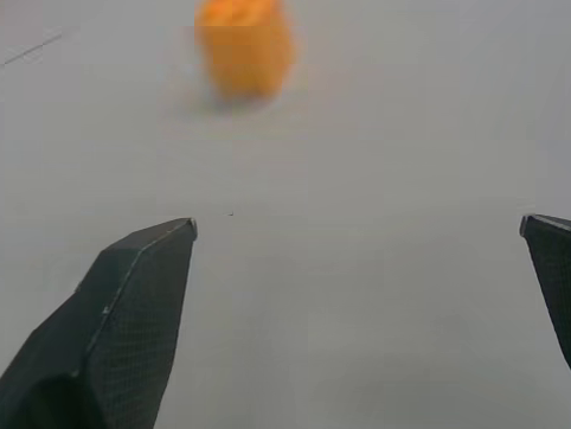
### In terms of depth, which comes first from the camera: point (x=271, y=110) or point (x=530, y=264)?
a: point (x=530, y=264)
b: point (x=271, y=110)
a

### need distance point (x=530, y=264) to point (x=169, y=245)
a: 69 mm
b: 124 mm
a

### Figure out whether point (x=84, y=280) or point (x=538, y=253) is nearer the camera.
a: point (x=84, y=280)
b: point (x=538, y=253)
a

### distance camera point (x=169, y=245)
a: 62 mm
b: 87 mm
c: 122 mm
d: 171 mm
b

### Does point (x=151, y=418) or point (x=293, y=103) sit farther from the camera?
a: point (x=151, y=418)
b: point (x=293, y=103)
b

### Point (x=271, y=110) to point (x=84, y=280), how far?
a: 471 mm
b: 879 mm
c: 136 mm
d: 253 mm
c

